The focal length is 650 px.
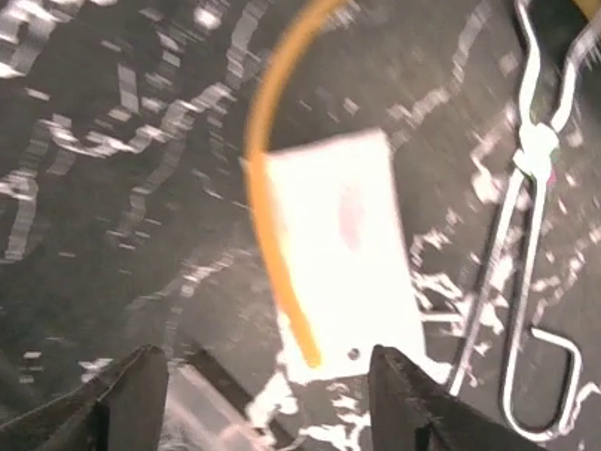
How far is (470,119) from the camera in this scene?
0.858 ft

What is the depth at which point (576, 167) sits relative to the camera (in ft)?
0.84

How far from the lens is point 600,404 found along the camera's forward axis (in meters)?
0.27

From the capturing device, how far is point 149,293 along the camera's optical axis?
288 millimetres

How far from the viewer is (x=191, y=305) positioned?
28.6cm

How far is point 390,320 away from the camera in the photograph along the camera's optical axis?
26.8 centimetres

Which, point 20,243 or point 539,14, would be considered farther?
point 20,243

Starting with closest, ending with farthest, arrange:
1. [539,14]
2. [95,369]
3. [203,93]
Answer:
[539,14] → [203,93] → [95,369]

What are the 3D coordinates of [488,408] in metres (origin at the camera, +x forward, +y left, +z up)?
(0.272, -0.081, -0.079)

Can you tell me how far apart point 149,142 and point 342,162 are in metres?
0.08

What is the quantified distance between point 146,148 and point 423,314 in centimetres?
13.8

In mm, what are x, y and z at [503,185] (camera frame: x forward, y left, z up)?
(262, -82, 16)

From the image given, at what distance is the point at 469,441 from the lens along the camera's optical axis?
8.6 centimetres

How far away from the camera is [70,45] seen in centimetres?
28.0

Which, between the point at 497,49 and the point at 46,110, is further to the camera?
the point at 46,110

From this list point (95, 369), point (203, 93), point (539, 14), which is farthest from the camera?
point (95, 369)

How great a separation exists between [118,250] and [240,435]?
0.324 ft

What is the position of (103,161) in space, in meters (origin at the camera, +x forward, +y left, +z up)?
(0.284, 0.086, 0.027)

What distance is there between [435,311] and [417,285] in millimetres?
13

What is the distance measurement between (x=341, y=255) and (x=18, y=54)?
0.538 feet

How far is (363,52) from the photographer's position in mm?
264

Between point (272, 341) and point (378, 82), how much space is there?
118 millimetres
